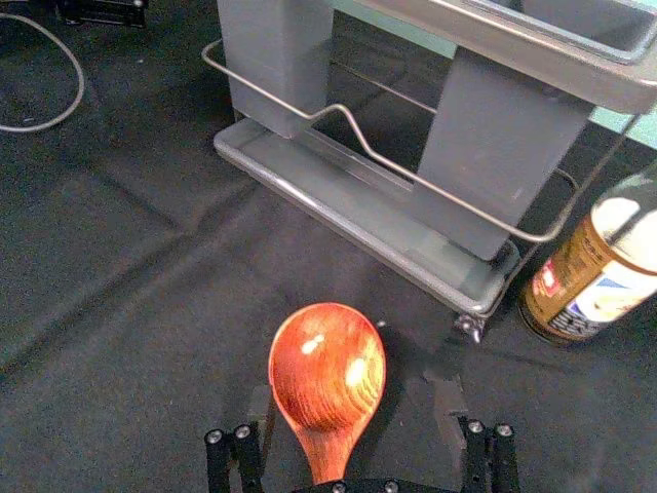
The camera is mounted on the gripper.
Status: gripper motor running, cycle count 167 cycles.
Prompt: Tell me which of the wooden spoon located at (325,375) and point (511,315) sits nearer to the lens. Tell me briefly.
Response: Should be the wooden spoon located at (325,375).

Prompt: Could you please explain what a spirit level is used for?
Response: A spirit level is used to check whether a surface is perfectly horizontal or vertical.

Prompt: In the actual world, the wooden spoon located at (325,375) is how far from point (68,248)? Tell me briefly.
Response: Straight line: 19.0 centimeters.

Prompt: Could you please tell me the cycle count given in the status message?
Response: 167 cycles

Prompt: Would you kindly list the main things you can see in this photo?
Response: I can see a reddish-brown spoon, a grey rack with bins, a labelled jar, a pale cable, a dark cloth and parts of a black gripper.

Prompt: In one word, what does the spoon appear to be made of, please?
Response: Wood

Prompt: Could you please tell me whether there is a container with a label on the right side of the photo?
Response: Yes, there is a labelled container on the right side.

